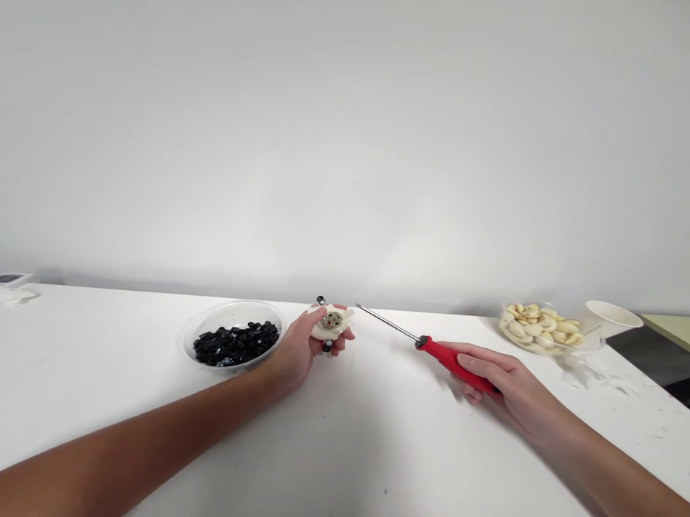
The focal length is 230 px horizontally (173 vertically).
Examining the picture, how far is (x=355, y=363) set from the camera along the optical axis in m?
0.346

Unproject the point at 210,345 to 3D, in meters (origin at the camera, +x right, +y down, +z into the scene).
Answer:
(-0.189, 0.163, 0.308)

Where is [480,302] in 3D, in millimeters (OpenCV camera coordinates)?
(320, 139, 560)

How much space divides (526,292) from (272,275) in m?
0.601

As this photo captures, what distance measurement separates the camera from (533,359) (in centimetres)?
39.5

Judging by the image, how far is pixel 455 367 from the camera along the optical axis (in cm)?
27.8

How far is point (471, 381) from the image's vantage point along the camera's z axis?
10.79 inches

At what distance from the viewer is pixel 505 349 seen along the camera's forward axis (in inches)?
16.06

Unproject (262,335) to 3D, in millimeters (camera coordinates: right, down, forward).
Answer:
(-125, 154, 333)

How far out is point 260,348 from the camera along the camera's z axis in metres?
0.327

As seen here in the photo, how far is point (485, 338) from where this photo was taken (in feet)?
1.387

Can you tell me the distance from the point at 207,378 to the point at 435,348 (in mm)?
293

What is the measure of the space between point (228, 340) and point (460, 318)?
0.425 meters

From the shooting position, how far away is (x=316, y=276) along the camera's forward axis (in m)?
0.483

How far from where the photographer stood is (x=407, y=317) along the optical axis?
1.493 ft
